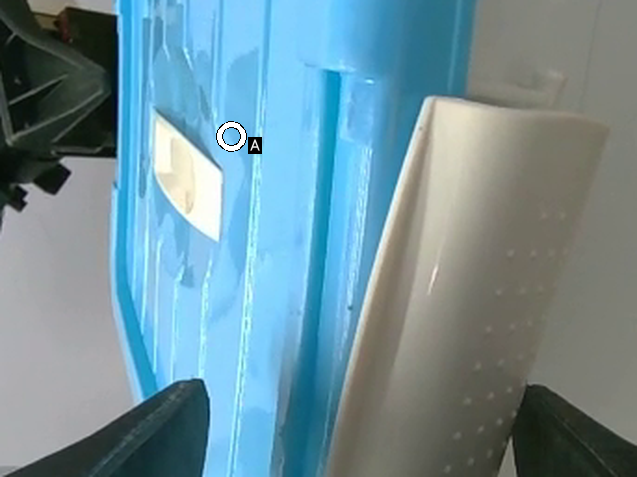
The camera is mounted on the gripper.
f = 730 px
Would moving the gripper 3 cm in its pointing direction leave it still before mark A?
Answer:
Yes.
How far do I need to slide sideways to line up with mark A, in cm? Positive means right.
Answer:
-2.9
